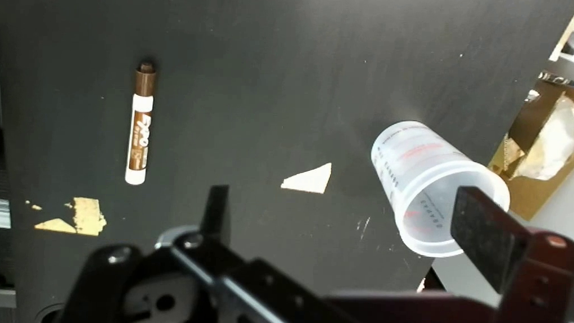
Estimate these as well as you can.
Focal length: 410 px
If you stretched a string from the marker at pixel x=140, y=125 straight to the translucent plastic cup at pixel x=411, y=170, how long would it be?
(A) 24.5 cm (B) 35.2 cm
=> (A)
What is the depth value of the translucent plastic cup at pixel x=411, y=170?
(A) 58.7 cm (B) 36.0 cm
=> (B)
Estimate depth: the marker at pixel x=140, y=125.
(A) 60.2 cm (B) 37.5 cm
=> (B)
